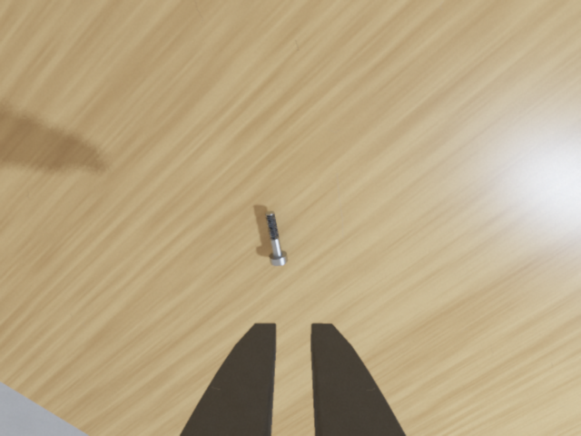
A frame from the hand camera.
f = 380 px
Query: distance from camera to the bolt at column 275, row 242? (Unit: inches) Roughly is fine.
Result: 9 in from the camera.
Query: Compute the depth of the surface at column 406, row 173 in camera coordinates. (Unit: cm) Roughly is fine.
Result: The camera is 22 cm from the surface at column 406, row 173.
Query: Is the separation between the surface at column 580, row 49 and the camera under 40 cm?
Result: yep
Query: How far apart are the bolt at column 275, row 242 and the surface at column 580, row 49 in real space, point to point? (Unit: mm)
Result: They're about 191 mm apart.
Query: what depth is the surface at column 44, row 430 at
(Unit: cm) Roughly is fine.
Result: 145 cm, roughly.
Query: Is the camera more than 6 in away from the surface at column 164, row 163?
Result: yep
